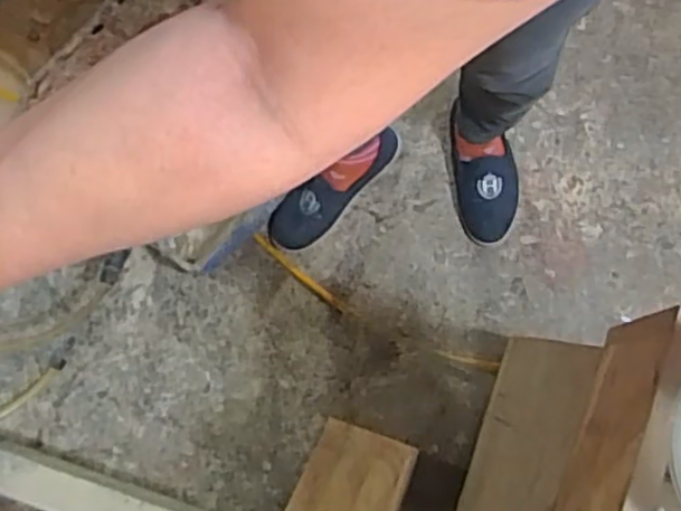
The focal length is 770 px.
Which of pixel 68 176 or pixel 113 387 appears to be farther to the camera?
pixel 113 387

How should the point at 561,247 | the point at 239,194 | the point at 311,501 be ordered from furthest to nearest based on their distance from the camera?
the point at 561,247
the point at 311,501
the point at 239,194

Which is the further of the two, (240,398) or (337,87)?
(240,398)

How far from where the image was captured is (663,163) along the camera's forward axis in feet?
3.76

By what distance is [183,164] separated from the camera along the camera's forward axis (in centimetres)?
28.4

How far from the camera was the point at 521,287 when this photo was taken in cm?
115.1

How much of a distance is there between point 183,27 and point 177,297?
3.157 ft

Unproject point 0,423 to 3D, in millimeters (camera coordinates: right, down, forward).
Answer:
(-476, 234, 1203)

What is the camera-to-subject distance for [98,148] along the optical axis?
0.29 m

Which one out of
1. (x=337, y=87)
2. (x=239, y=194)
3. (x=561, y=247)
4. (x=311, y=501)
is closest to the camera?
(x=337, y=87)

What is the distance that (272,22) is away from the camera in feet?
0.82

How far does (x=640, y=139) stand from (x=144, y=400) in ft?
2.80

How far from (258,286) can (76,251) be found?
87.7 centimetres

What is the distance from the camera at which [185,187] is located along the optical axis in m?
0.29

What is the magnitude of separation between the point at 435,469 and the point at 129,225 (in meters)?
0.89

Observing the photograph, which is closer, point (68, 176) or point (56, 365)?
point (68, 176)

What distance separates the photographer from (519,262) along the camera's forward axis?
115.3 centimetres

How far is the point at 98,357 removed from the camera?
1220 mm

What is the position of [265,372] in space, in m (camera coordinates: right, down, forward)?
(-0.103, 0.170, 1.184)

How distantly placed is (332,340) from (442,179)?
30.1cm

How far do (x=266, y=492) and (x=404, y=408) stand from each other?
0.752ft

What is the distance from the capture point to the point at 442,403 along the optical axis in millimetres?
1136

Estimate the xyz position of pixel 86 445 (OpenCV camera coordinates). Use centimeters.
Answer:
(-35.6, 26.8, 119.5)
